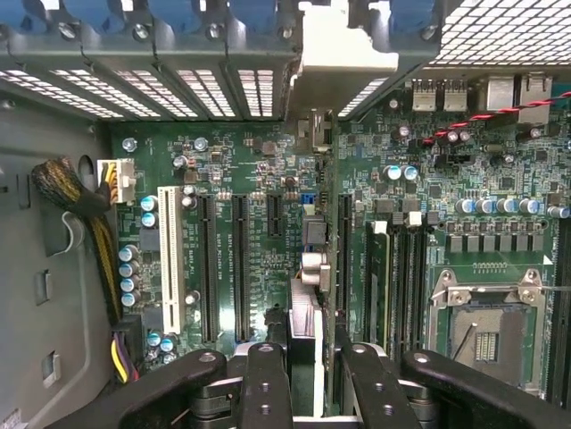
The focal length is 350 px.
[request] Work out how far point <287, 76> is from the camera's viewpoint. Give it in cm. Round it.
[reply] Somewhere near 12 centimeters.
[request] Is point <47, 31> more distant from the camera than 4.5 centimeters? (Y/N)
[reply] Y
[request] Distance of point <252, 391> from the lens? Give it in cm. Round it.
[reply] Looks like 8 centimeters.
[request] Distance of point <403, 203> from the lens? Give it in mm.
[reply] Roughly 209 millimeters from the viewpoint.
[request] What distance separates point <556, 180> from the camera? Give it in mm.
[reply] I'd say 217 millimeters.
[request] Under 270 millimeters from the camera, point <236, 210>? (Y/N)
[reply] Y
